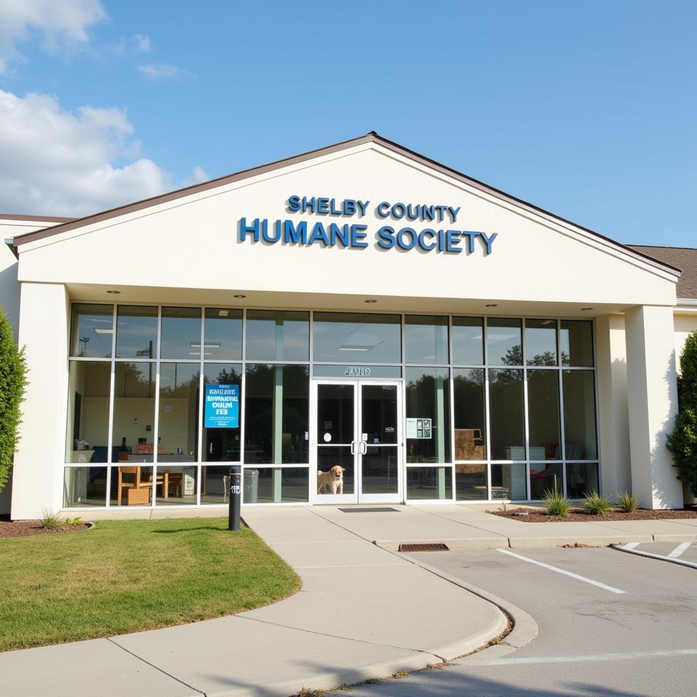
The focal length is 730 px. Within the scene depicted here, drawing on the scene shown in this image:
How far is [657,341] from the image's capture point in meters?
16.3

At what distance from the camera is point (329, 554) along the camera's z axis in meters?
10.5

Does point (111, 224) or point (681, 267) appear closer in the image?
point (111, 224)

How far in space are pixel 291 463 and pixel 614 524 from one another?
22.1 feet

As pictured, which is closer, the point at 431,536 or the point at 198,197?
the point at 431,536

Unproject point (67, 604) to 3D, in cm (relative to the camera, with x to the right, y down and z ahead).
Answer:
(-277, 252, 725)

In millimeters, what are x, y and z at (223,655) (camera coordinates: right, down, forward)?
(-973, 2394, 5723)

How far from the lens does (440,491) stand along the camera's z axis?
17.0 metres

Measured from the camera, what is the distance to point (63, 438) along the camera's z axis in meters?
15.0

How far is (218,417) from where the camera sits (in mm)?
15922

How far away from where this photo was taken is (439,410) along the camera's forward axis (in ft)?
56.3

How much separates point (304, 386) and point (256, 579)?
833 centimetres

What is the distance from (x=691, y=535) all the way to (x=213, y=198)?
10.8 meters

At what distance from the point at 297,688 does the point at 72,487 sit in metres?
11.4

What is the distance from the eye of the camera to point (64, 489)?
1509 cm

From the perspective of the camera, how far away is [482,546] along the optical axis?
1162 centimetres

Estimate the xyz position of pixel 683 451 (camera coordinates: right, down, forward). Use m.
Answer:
(7.14, 2.20, 15.64)

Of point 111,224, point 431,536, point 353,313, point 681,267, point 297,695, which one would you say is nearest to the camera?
point 297,695

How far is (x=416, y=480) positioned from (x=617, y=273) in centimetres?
648

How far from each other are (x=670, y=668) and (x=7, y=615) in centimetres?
576

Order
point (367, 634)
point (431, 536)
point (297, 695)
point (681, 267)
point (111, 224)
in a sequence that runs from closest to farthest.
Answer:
point (297, 695) < point (367, 634) < point (431, 536) < point (111, 224) < point (681, 267)

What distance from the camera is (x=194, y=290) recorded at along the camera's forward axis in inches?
579

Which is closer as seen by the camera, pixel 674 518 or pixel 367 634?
pixel 367 634
